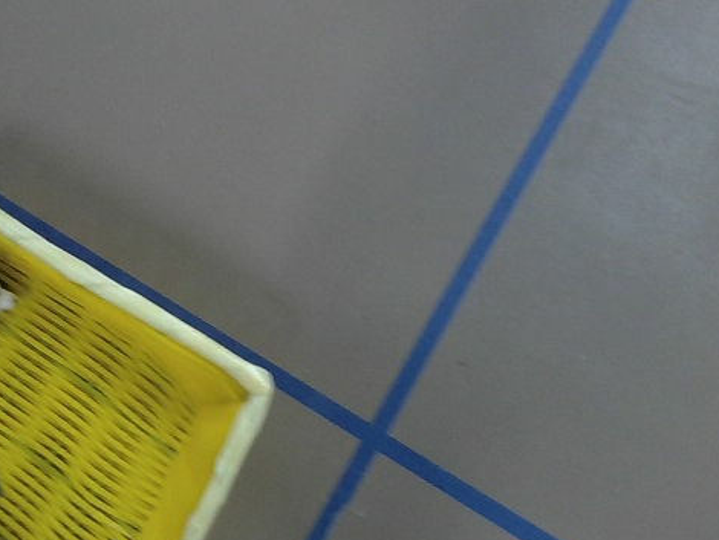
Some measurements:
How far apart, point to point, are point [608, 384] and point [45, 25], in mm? 369 mm.
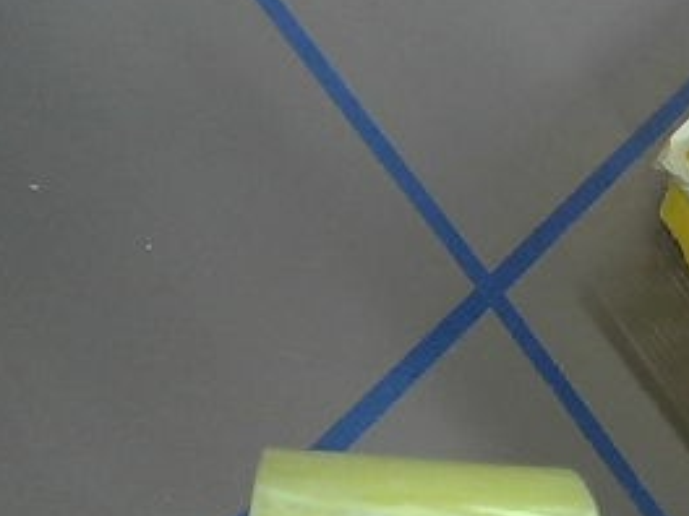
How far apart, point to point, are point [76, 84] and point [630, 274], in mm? 256 mm.
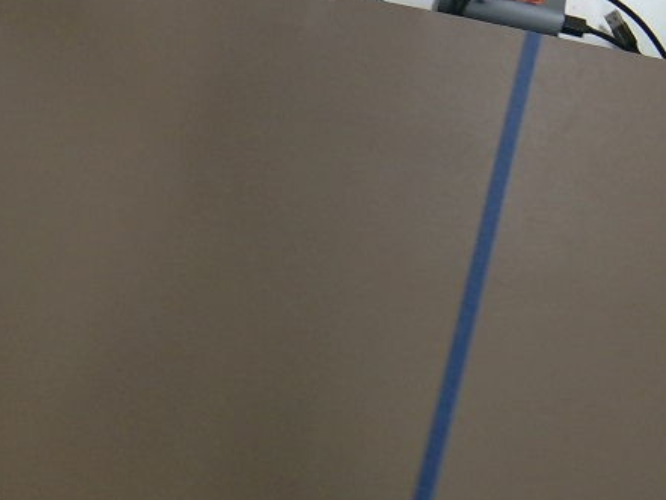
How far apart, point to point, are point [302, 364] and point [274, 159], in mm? 120 mm.
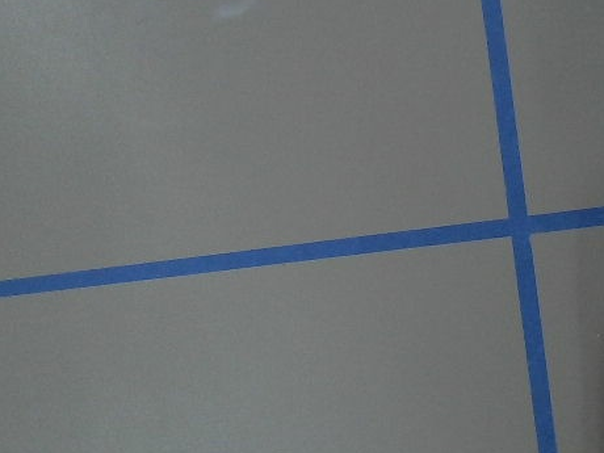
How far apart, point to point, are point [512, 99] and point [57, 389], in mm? 319 mm.
